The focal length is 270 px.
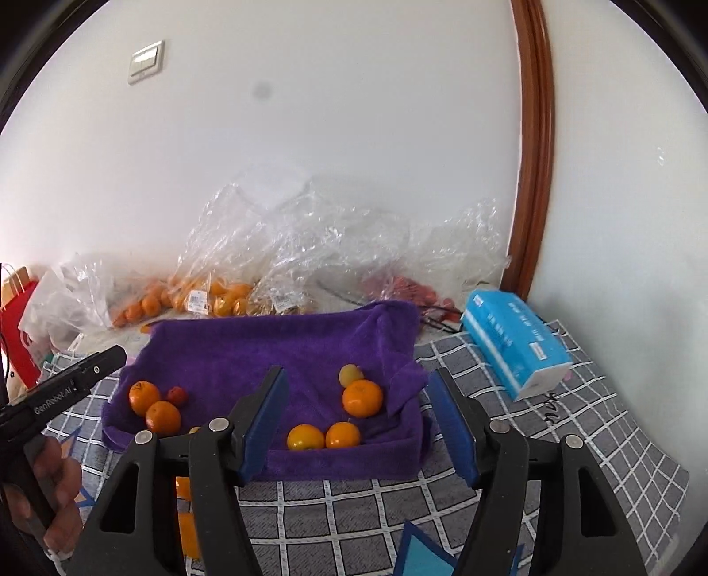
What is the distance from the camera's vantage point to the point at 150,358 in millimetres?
279

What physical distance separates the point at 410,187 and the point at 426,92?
19.5 cm

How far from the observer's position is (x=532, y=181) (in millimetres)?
443

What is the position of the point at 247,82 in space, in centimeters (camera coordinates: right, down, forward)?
(-19.6, -38.4, 33.2)

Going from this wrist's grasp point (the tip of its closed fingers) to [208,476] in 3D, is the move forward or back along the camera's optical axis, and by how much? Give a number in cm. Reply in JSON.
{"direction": "back", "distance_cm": 8.0}

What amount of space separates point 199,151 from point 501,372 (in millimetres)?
591

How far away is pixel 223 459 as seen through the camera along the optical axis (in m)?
0.059

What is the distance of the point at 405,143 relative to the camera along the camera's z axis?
428 millimetres

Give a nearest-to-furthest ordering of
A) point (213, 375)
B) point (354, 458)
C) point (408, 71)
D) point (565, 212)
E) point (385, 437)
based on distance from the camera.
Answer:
point (354, 458), point (385, 437), point (213, 375), point (408, 71), point (565, 212)

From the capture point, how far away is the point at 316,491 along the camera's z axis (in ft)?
0.639

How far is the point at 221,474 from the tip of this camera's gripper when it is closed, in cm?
8.6

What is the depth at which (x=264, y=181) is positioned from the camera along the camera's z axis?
0.428 metres

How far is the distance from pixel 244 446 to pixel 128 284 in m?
0.472

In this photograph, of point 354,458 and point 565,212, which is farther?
point 565,212

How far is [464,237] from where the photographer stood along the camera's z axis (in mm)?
434

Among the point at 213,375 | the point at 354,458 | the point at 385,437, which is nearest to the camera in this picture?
the point at 354,458

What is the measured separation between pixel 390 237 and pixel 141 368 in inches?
14.34

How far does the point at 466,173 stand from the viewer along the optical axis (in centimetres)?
46.4

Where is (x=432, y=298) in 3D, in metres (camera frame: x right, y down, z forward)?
(0.115, -0.005, 0.421)

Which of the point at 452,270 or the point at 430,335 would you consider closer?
the point at 430,335

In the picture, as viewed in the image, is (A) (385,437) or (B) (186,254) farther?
(B) (186,254)

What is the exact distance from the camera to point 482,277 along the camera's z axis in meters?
0.490

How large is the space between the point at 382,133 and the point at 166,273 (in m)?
0.508

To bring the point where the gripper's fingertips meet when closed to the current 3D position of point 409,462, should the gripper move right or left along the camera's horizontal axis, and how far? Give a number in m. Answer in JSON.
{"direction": "right", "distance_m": 0.042}

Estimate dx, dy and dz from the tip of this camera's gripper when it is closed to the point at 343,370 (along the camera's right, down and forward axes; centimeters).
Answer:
(-1.8, 3.8, 16.1)

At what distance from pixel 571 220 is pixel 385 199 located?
0.370 m

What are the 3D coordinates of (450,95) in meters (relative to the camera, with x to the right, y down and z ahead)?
(0.172, -0.388, 0.385)
